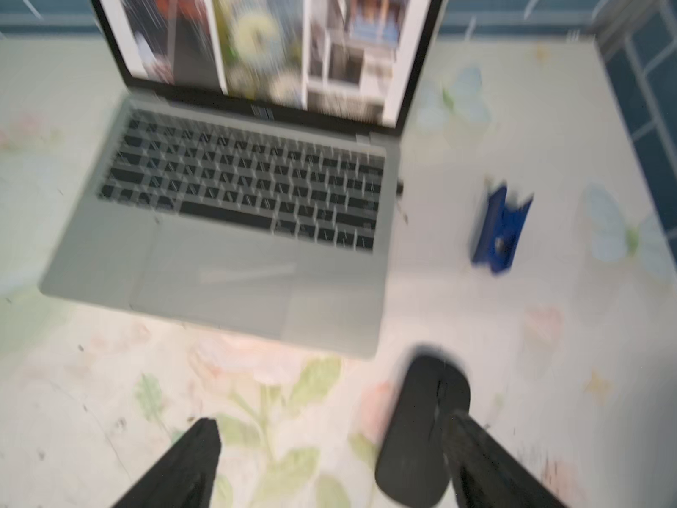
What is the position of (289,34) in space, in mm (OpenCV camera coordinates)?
(-46, -187, 266)

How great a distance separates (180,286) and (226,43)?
0.223 meters

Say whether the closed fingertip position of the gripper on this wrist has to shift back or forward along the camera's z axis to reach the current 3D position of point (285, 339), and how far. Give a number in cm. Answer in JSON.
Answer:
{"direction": "forward", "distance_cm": 16.5}

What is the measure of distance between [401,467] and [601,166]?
1.266ft

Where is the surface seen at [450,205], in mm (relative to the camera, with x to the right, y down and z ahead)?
(121, -49, 321)

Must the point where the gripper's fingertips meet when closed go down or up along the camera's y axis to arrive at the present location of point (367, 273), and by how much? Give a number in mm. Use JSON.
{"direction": "up", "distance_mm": 35}

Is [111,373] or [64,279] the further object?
[64,279]

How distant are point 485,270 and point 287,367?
0.712 ft

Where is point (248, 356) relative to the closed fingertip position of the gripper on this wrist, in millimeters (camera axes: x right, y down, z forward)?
(-77, 33, 157)

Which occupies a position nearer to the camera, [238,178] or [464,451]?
[464,451]

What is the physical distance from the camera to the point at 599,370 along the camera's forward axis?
28.1 cm

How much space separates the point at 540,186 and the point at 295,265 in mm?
289

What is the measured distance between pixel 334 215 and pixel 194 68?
0.668 feet

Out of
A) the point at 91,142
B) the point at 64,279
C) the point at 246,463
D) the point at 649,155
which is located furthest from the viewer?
the point at 649,155

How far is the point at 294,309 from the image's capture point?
10.52 inches

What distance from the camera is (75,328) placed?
24.6 centimetres

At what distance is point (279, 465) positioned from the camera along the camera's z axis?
0.232 m

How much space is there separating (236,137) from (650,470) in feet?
1.620

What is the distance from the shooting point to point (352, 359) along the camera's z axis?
0.263 m

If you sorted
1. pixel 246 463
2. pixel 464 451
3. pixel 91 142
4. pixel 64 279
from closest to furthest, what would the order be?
pixel 464 451 → pixel 246 463 → pixel 64 279 → pixel 91 142

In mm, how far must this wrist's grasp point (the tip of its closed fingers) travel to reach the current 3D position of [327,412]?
172

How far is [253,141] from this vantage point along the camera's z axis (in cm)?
32.1

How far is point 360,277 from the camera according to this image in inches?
11.23

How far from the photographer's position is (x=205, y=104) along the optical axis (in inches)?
12.83

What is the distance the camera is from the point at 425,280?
0.292 meters

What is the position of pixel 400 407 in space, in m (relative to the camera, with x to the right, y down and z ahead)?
(0.053, 0.125, 0.248)

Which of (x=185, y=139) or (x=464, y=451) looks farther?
(x=185, y=139)
